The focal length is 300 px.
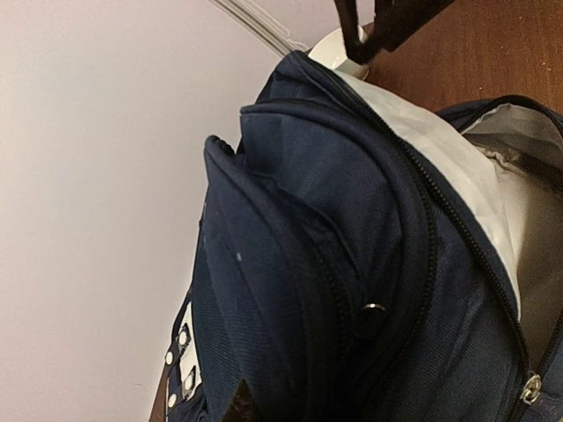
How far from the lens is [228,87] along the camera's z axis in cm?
62.1

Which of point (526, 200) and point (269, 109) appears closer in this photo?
point (269, 109)

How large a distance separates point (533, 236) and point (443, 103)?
0.198 m

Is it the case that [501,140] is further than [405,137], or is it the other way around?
[501,140]

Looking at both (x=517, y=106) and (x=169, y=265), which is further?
(x=169, y=265)

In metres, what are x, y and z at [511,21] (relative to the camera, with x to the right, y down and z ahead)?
(0.290, -0.258, 0.248)

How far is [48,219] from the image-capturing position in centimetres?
41.4

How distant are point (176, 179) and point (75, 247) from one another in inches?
9.58

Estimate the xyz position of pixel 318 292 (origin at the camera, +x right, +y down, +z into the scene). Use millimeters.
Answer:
(8, 19, 78)

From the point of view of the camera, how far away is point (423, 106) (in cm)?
31.8

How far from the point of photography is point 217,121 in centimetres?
61.4

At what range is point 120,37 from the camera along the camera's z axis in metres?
0.458

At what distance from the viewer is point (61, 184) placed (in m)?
0.424

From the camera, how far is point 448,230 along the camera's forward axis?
93 millimetres

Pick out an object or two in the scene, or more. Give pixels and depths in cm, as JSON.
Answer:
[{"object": "bag", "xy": [299, 264], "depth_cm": 8.1}]

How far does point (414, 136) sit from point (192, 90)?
23.04 inches

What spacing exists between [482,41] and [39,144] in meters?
0.716

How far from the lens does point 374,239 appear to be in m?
0.088
